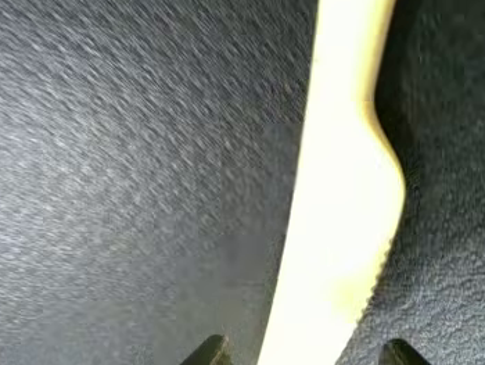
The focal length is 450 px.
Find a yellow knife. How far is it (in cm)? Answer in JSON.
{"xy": [337, 183], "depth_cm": 9.7}
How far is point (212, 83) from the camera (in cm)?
10.0
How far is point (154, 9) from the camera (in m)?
0.097
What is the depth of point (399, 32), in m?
0.087
